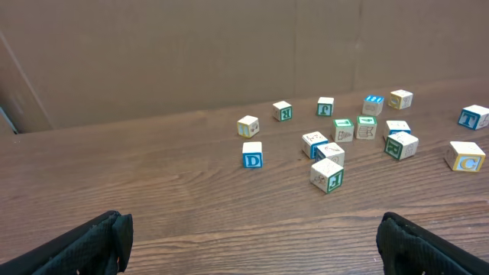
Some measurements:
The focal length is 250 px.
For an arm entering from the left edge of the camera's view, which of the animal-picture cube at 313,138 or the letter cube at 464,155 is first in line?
the animal-picture cube
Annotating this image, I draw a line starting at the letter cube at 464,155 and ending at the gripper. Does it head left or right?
left
